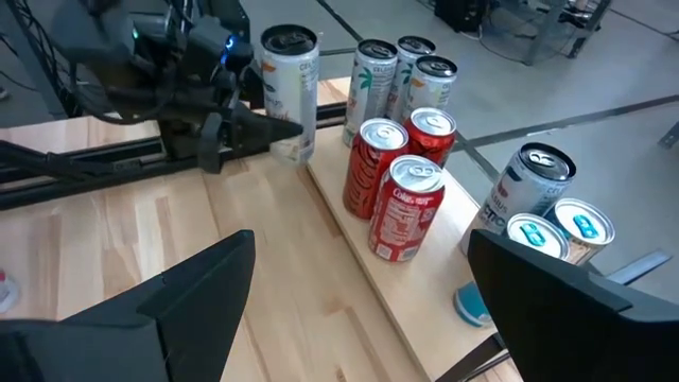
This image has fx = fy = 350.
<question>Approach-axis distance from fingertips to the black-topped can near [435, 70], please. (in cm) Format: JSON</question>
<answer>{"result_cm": 36.5}</answer>
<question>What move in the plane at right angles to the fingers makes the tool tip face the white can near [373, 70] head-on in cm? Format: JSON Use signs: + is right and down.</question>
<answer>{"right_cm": 3.7, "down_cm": -4.1}</answer>
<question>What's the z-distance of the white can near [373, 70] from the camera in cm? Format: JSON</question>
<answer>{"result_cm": 44.8}</answer>
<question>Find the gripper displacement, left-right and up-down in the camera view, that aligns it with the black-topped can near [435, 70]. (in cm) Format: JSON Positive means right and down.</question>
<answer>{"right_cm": 11.4, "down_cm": -4.1}</answer>
